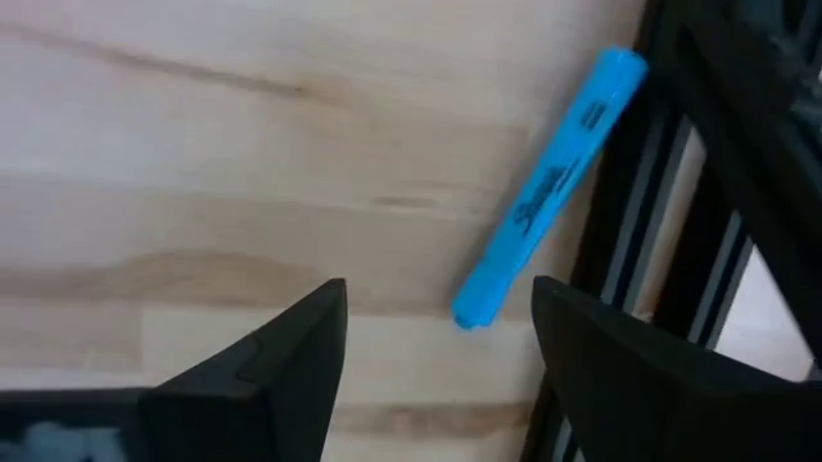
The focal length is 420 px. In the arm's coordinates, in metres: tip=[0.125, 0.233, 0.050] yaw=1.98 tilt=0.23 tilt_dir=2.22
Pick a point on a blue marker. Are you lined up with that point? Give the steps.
Blue marker: at (550, 186)
Where the gripper would land: (406, 235)
Offset right in the image: about 0.053 m
Offset up in the image: about 0.019 m
Image right, in the arm's axes = (cos(yaw), sin(yaw)) = (cos(1.98), sin(1.98)) = (-0.398, 0.917)
Image up, in the arm's axes = (-sin(yaw), cos(yaw)) = (-0.917, -0.398)
Move = offset right * image right + offset up * image up = 0.053 * (-0.398, 0.917) + 0.019 * (-0.917, -0.398) = (-0.039, 0.041) m
New position = tip + move = (0.125, 0.233) + (-0.039, 0.041) = (0.086, 0.274) m
Distance to move = sqrt((-0.039)^2 + 0.041^2) = 0.057 m
Lined up (within 0.02 m)? 0.057 >= 0.02, so no
